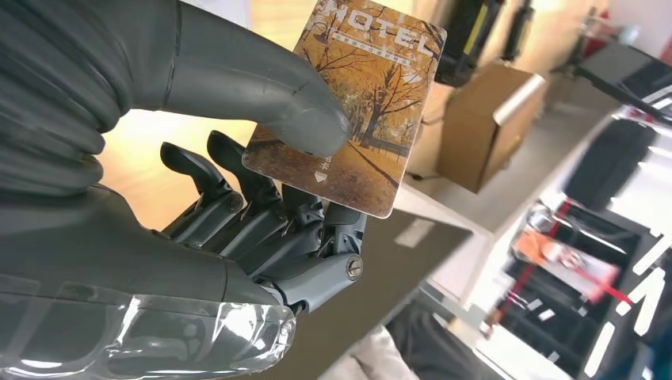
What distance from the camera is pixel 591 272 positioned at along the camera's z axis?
0.677 m

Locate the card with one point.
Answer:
(357,103)
